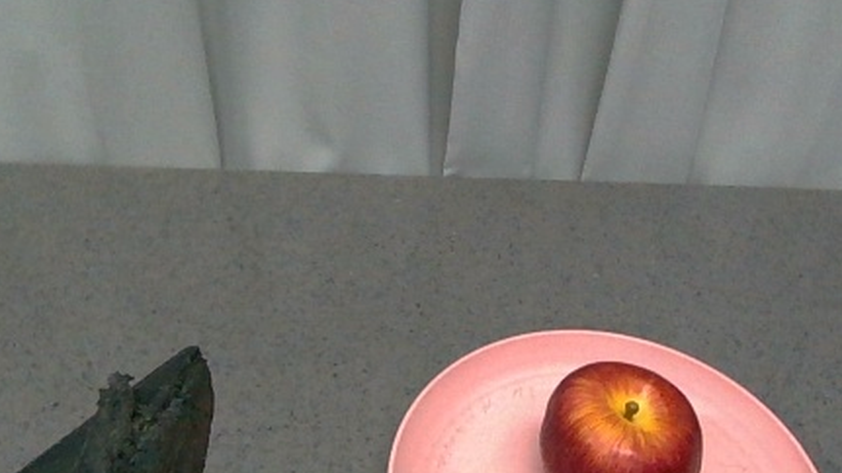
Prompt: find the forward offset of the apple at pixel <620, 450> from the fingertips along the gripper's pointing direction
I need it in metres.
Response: 0.182

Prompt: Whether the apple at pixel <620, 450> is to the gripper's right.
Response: yes

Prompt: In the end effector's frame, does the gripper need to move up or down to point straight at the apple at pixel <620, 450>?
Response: down

